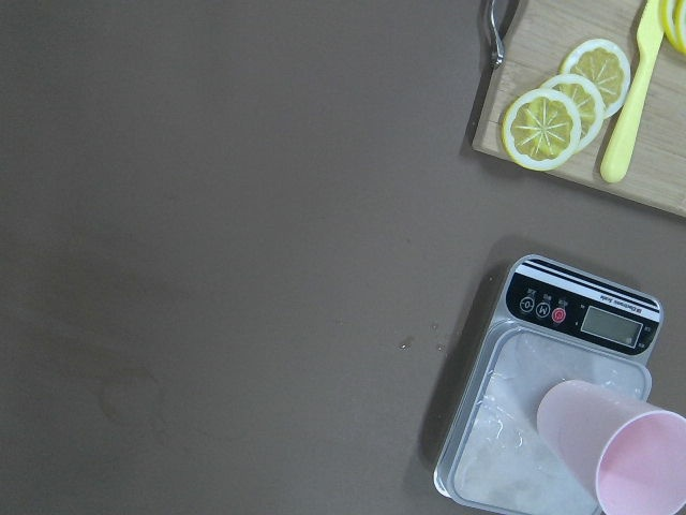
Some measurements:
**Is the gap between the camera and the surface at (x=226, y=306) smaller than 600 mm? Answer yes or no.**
yes

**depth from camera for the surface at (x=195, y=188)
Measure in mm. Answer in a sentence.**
The scene depth at the surface at (x=195, y=188) is 349 mm.

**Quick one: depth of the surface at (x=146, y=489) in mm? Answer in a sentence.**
The distance from the camera to the surface at (x=146, y=489) is 377 mm.

